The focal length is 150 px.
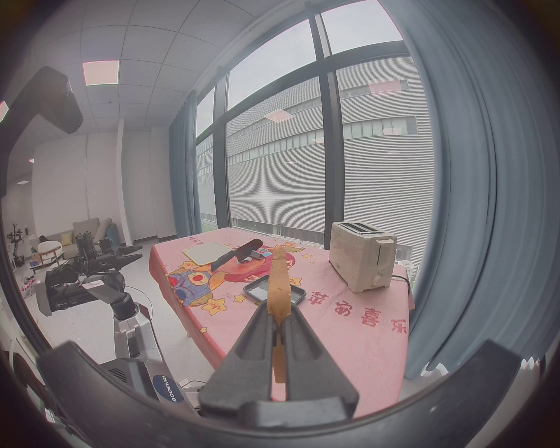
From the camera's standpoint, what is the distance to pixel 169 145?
9.871ft

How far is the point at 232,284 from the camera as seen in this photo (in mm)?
458

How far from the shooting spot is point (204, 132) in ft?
6.57

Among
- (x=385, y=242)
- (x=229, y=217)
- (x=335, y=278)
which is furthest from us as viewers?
(x=229, y=217)

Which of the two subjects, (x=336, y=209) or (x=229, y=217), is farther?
(x=229, y=217)

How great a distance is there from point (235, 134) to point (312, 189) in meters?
1.26

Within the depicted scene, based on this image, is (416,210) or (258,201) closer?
(416,210)

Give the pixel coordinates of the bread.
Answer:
[278, 286]

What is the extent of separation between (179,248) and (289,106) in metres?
1.38

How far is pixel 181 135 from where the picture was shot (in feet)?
7.21

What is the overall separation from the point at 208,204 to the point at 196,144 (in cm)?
113.0

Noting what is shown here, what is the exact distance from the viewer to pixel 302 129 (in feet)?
3.60

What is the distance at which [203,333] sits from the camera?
266 millimetres

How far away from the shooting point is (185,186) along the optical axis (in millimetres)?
2228

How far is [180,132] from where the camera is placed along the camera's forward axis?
7.362 feet

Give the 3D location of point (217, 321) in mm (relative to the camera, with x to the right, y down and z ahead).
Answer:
(-143, 228, 304)

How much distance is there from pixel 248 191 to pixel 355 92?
1.36m

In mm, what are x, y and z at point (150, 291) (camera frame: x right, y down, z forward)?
(-1599, 832, 1446)
